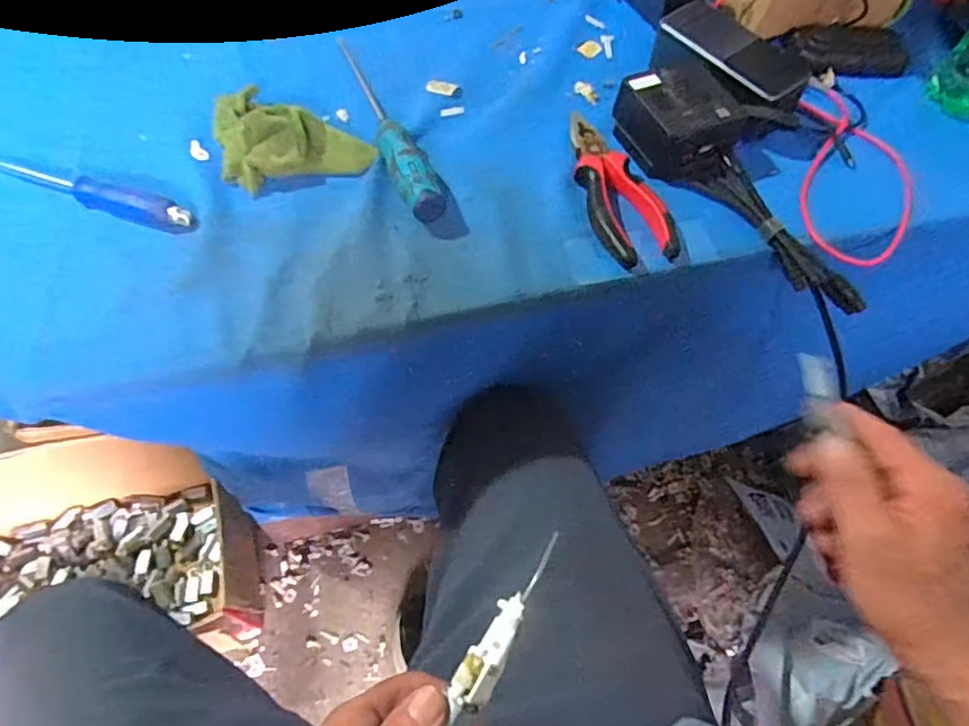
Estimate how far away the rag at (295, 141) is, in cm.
49.8
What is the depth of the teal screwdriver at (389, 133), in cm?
51.7
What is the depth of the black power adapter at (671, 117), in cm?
51.7
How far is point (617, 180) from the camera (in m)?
0.49
